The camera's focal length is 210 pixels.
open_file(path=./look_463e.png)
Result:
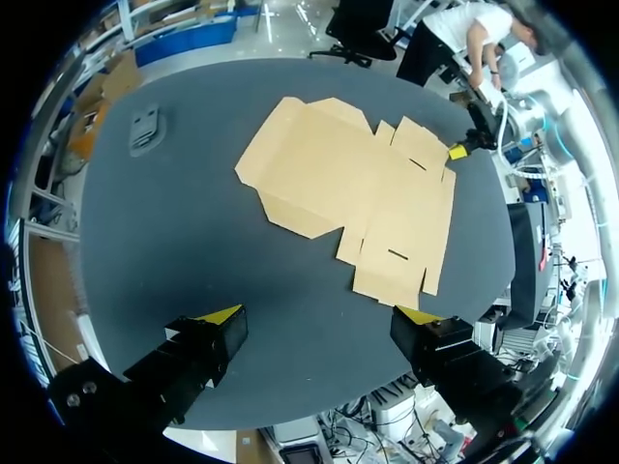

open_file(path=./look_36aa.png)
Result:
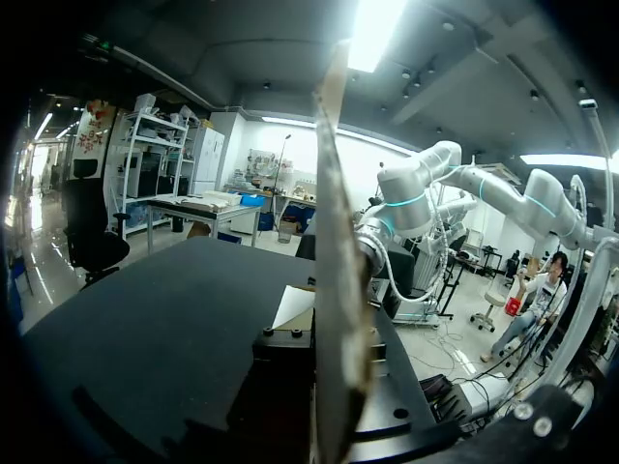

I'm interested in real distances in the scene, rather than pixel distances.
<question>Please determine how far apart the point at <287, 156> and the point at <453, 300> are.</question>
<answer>~439.9 cm</answer>
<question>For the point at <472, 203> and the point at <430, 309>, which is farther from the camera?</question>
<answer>the point at <430, 309></answer>
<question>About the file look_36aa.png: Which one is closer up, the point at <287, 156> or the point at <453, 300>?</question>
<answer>the point at <453, 300></answer>
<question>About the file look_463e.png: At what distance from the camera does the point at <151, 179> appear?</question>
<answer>~22.6 cm</answer>
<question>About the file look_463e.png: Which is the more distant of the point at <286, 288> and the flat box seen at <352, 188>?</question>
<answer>the flat box seen at <352, 188></answer>
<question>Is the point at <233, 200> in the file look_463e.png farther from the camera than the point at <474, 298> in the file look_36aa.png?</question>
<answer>nope</answer>
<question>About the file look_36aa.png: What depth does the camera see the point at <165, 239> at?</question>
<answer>~229.7 cm</answer>
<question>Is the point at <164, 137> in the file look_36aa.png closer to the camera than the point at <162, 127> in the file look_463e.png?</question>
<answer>nope</answer>
